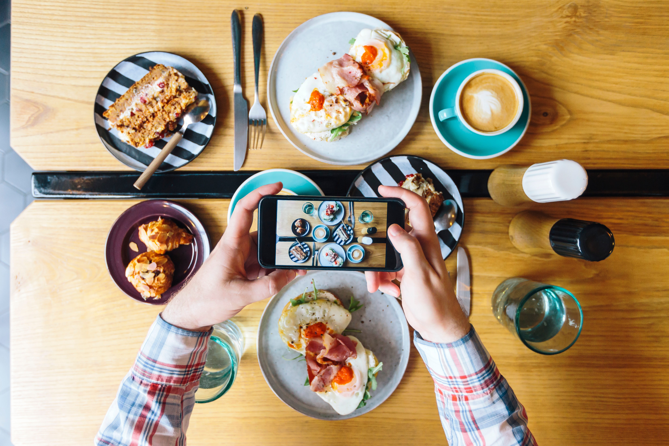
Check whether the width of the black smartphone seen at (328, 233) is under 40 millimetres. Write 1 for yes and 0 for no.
0
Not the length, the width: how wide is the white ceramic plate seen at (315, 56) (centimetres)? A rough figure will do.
21 centimetres
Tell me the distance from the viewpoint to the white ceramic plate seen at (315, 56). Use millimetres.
584 millimetres
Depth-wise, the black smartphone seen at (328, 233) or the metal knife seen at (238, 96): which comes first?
The black smartphone
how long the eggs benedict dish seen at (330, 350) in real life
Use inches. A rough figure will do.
6 inches
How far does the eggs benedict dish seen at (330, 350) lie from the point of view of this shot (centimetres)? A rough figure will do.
53 centimetres
